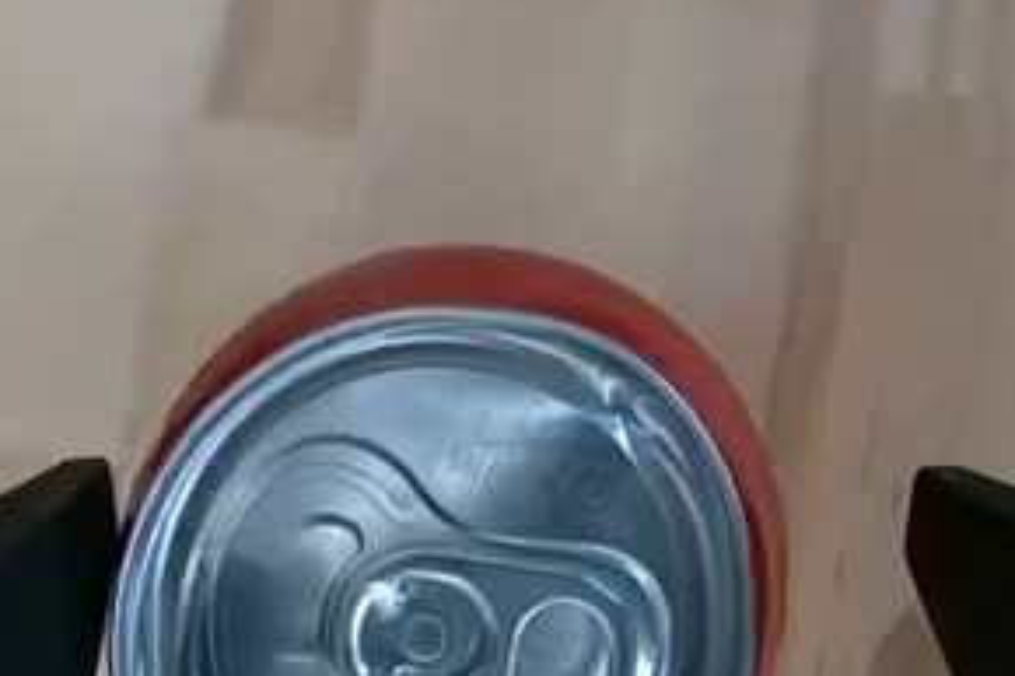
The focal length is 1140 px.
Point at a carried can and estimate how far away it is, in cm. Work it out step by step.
Location: (449, 614)
Endpoints: (129, 536), (778, 647)
Size in pixels = √((778 - 129)² + (647 - 536)²) = 658 px
Real size ≈ 5.8 cm
Depth = focal length × real size / size in pixels = 1140 × 5.8 / 658 = 10.0 cm
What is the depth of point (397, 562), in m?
0.101
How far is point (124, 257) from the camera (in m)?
0.225
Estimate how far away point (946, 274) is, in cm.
20.9
